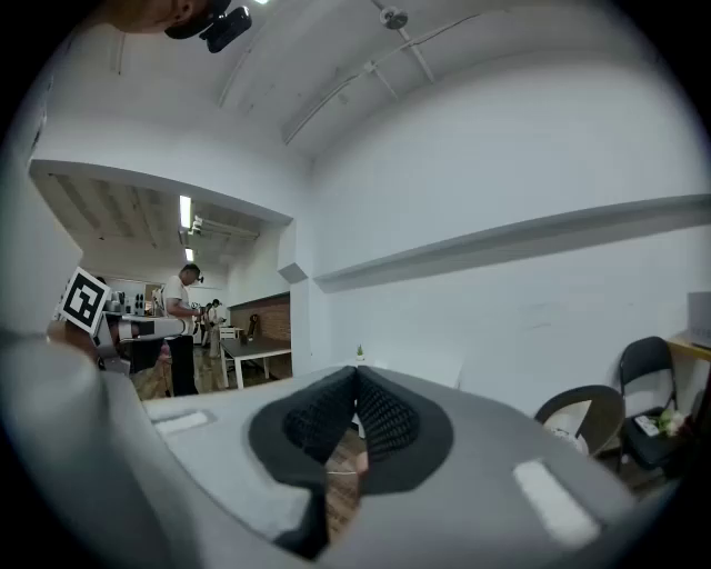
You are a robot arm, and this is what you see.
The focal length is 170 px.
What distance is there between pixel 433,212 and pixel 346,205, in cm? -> 82.1cm.
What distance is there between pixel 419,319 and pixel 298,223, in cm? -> 148.5cm.
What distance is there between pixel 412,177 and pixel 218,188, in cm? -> 164.6cm.
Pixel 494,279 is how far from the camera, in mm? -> 805mm.
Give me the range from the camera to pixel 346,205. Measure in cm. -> 144.0cm.
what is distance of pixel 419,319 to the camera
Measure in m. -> 1.088m.
